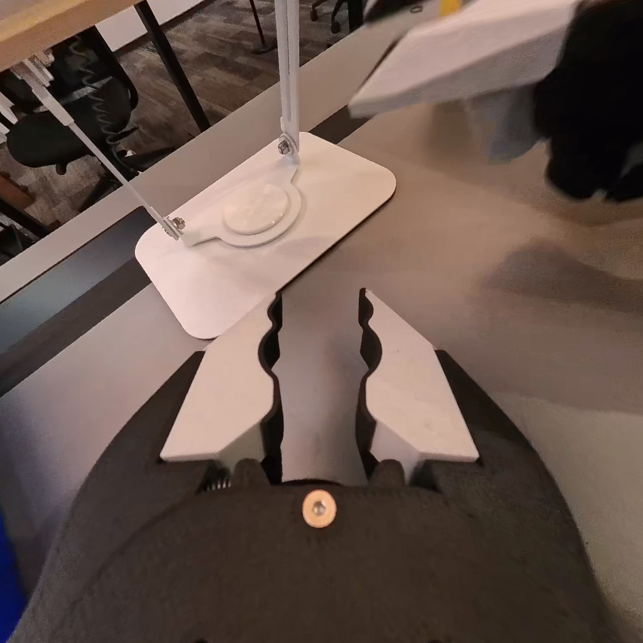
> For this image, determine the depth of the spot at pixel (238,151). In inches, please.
12.6 in
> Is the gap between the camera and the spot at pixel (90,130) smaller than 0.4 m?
no
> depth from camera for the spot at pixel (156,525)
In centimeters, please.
4.7 cm
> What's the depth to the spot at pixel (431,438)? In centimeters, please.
6.5 cm
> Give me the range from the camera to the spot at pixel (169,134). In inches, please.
74.8 in
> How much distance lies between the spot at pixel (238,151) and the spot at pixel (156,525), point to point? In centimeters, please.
36.9 cm
